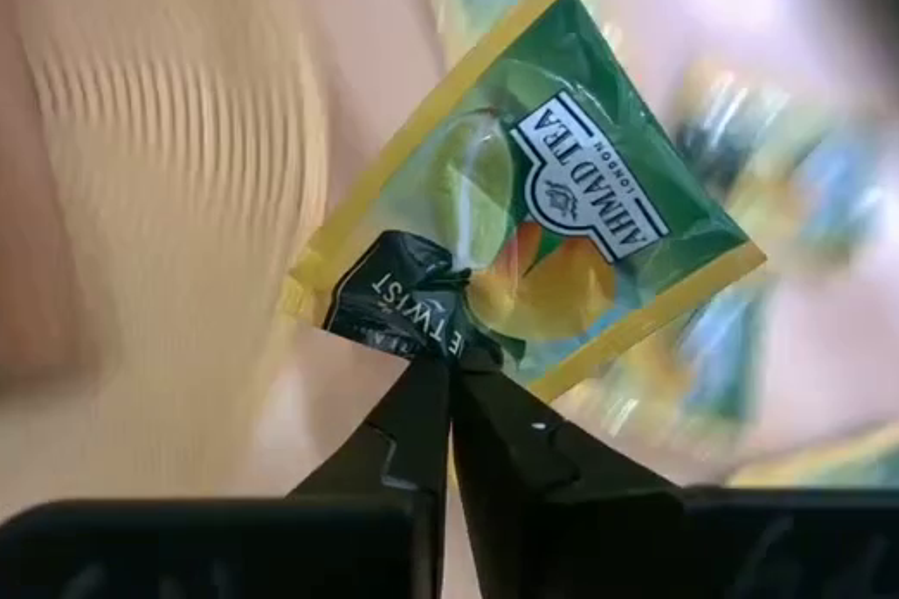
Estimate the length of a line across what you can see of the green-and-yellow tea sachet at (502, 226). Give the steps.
Physical span ≈ 6.9 cm
Opposite edges: (347, 337), (654, 119)
Span in the image = sqrt((654 - 347)^2 + (337 - 119)^2) = 377 px
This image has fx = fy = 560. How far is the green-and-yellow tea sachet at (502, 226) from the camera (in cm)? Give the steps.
Depth = focal length * physical span / span in the image = 560 * 6.9 / 377 = 10.2 cm
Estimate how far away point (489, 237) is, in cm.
10.5
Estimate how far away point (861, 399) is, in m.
0.19
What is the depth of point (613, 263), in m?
0.10
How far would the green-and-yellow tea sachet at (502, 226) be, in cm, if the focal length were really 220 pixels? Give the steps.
Depth = focal length * physical span / span in the image = 220 * 6.9 / 377 = 4.0 cm
